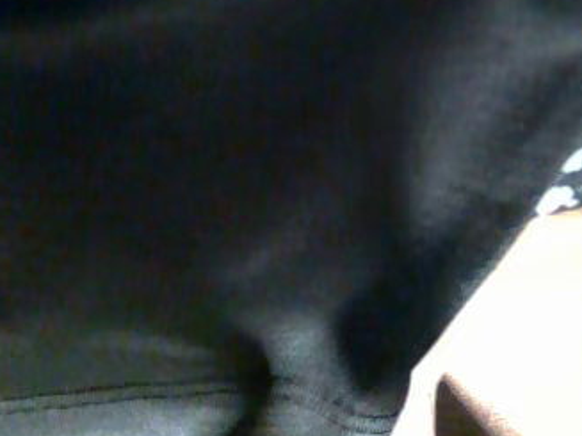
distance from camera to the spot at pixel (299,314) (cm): 9.6
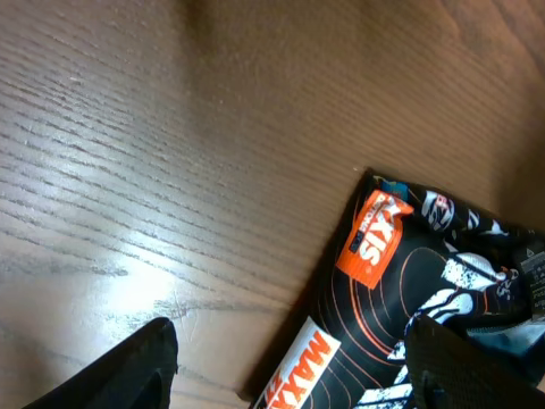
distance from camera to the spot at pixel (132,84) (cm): 15.9
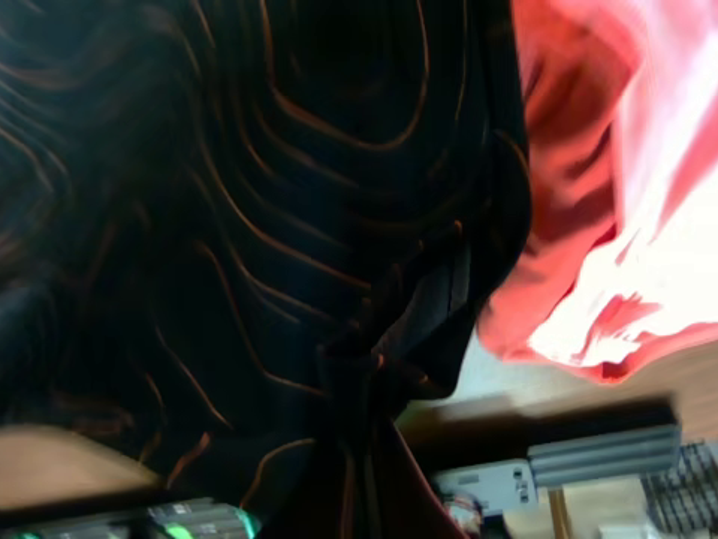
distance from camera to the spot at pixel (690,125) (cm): 18.6
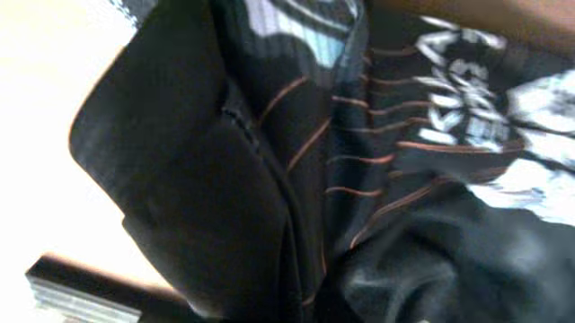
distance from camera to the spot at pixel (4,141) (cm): 18.4
